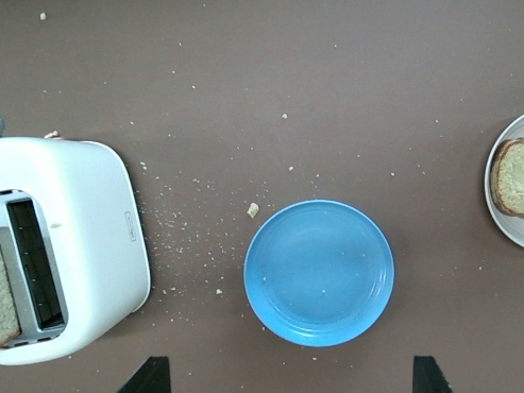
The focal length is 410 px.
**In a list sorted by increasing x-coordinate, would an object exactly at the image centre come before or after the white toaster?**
after

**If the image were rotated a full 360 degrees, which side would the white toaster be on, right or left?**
left

